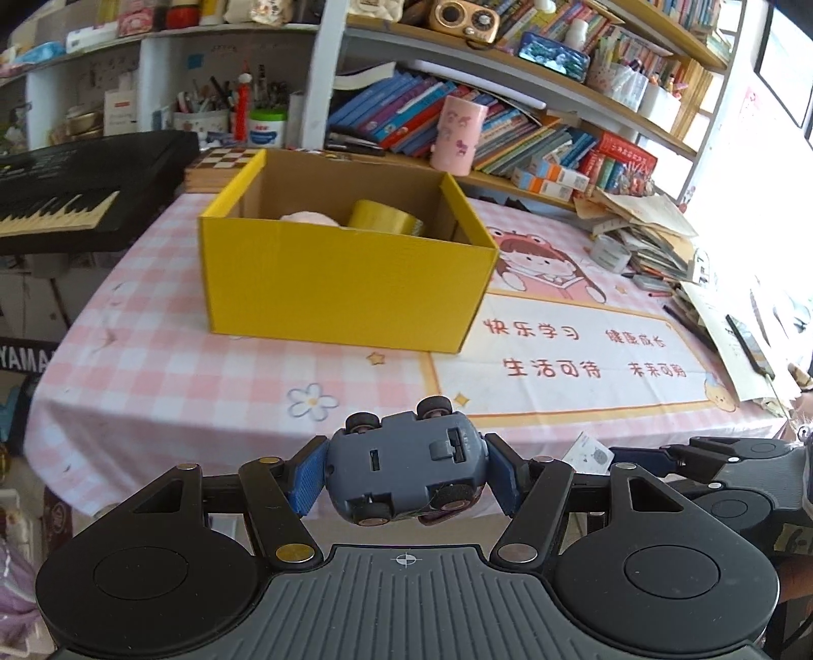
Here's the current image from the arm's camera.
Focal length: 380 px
Guess the length of the grey toy car. Measure in cm. 5.6
Looking at this photo, what's the depth of the grey toy car? Measure in cm. 12.1
How much distance separates the camera from the chessboard case at column 210, row 172? Measure in cm. 50.2
